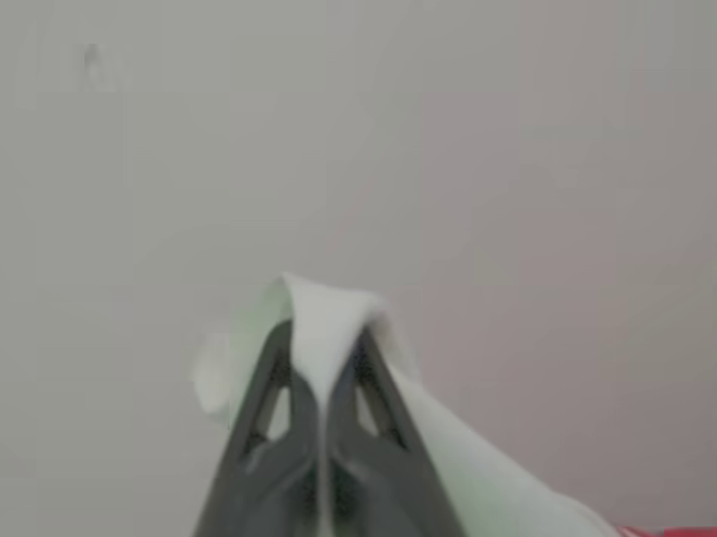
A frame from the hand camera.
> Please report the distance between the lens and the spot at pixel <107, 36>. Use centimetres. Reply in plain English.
Relative to the camera, the spot at pixel <107, 36> sits at a depth of 28.4 centimetres.
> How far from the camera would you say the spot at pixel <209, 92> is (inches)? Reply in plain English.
From the viewpoint of this photo, the spot at pixel <209, 92> is 11.6 inches away.
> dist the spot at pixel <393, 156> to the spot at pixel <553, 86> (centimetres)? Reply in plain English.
Measured point to point, the spot at pixel <393, 156> and the spot at pixel <553, 86> are 7.0 centimetres apart.
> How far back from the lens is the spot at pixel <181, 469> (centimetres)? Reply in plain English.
Seen from the camera, the spot at pixel <181, 469> lies at a depth of 37.9 centimetres.
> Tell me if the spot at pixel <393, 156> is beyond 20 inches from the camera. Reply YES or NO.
NO
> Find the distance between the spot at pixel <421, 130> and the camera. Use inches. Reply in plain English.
The range from the camera to the spot at pixel <421, 130> is 12.2 inches.
